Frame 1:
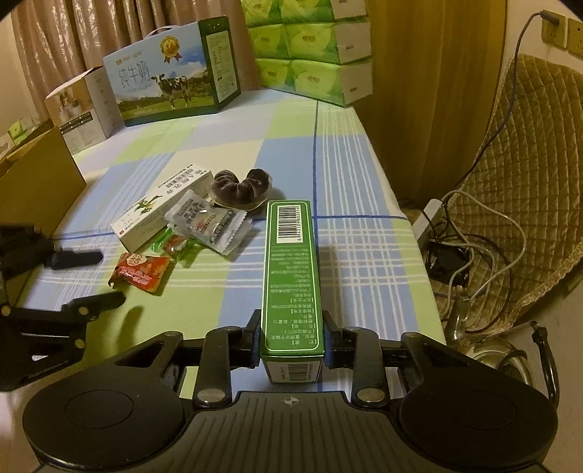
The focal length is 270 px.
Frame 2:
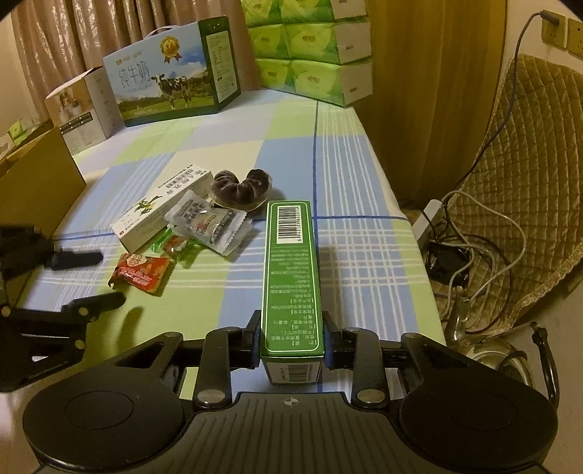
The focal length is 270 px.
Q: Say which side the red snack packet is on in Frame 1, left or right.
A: left
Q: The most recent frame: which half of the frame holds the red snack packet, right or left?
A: left
